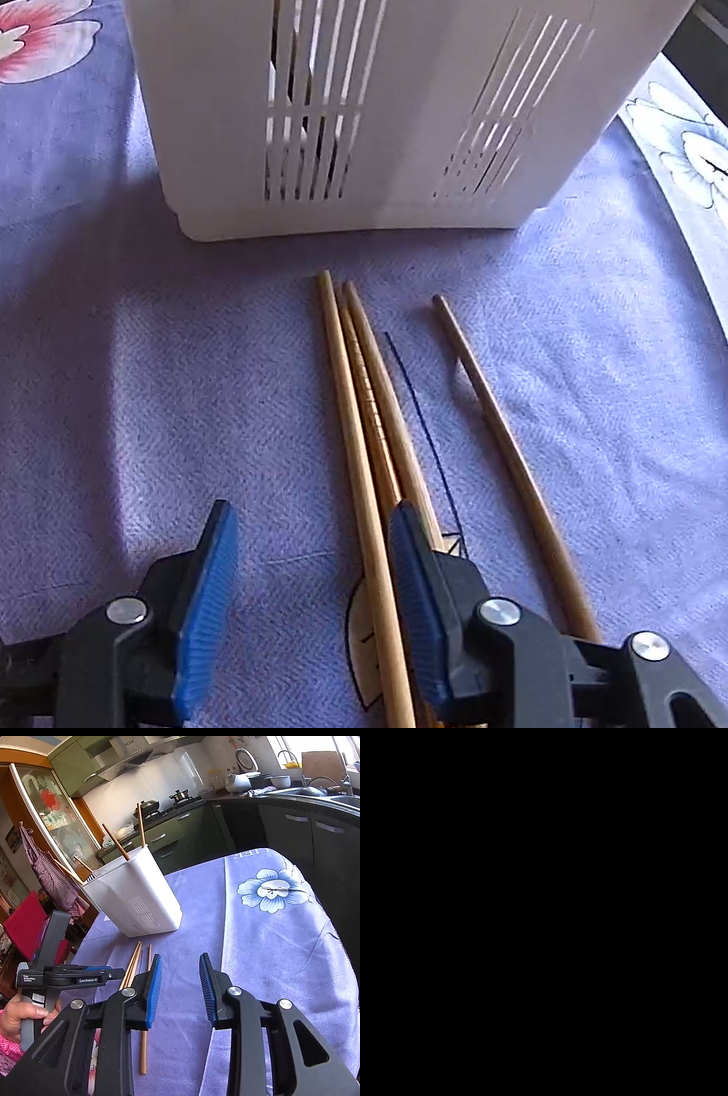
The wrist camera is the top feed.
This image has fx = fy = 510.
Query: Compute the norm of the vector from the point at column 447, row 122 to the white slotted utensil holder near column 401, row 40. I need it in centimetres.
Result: Straight line: 3.3 centimetres.
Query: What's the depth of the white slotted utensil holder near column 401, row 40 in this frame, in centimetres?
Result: It's 9.7 centimetres away.
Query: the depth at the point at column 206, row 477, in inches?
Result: I'd estimate 5.2 inches.
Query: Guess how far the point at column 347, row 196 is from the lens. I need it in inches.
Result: The camera is 5.9 inches from the point at column 347, row 196.
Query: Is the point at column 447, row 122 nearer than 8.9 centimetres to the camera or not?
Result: no
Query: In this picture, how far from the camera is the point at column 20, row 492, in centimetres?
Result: The depth is 12.0 centimetres.
